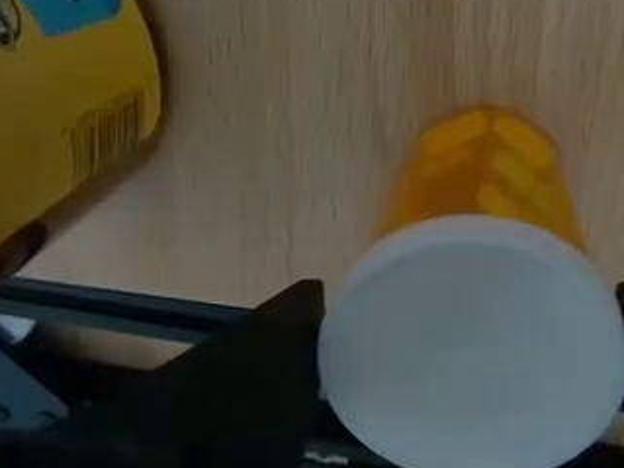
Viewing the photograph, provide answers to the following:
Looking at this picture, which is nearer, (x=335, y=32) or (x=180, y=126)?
(x=335, y=32)

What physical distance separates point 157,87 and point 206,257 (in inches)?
1.93

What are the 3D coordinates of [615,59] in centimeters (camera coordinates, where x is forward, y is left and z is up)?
(12.3, -6.3, 3.6)

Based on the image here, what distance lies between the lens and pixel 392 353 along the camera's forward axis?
0.297 feet

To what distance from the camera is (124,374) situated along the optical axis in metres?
0.261

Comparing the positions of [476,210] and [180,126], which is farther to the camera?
[180,126]

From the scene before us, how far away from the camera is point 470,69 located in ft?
0.432

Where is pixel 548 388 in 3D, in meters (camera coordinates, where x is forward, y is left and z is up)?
(0.086, -0.033, -0.022)

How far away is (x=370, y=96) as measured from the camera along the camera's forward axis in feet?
0.462

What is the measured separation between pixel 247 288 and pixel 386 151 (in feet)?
0.187

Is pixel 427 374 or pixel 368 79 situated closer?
pixel 427 374

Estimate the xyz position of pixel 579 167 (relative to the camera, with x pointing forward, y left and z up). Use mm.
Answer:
(136, -61, 15)

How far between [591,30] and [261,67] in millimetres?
72

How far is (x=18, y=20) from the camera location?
108mm

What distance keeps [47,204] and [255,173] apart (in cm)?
5.1

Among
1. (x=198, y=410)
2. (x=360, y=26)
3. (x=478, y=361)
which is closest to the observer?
(x=198, y=410)

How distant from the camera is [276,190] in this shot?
0.523 feet

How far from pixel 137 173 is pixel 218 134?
2.5 cm

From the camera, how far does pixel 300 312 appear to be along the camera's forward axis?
3.65 inches

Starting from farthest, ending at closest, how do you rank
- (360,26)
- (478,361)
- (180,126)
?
(180,126) → (360,26) → (478,361)

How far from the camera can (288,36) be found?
139 mm

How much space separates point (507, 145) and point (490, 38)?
0.024 m

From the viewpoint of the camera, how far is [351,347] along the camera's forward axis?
9.2 centimetres
